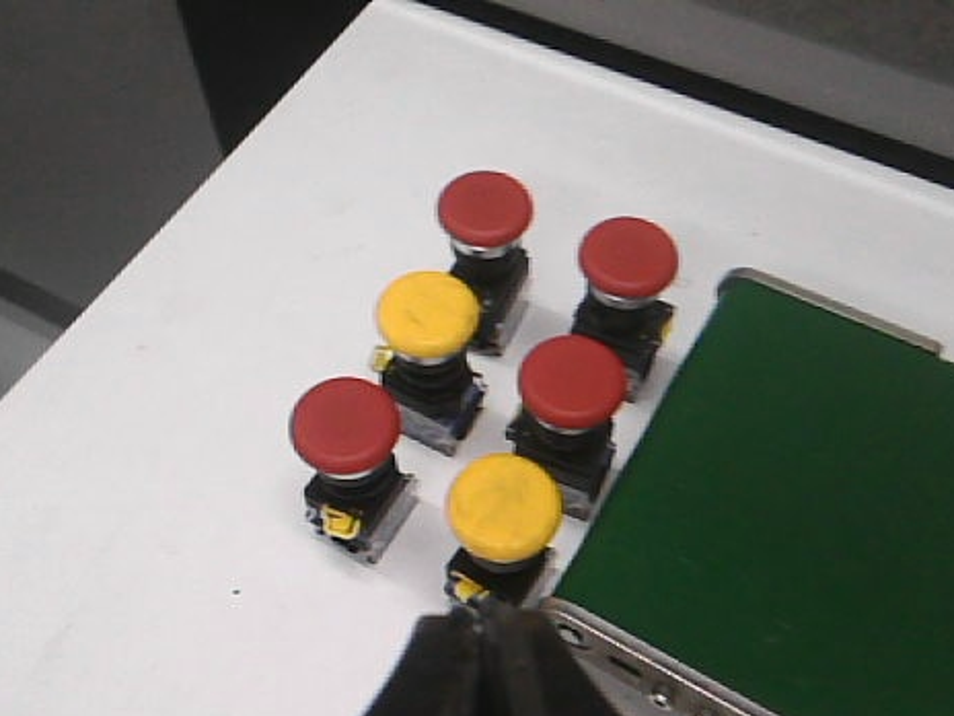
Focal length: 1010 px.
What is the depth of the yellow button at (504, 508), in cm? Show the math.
True size ≈ 3.7 cm
Opposite edges: (465, 548), (544, 469)
Apparent size = √((544 − 465)² + (548 − 469)²) = 112 px
Distance from the camera = focal length × true size / apparent size = 1010 × 3.7 / 112 = 33.4 cm
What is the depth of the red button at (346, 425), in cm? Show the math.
True size ≈ 3.7 cm
Opposite edges: (290, 425), (399, 425)
Apparent size = 399 − 290 = 109 px
Distance from the camera = focal length × true size / apparent size = 1010 × 3.7 / 109 = 34.3 cm
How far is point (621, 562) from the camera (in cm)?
32.1
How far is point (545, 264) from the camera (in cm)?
47.0
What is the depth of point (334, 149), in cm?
51.3
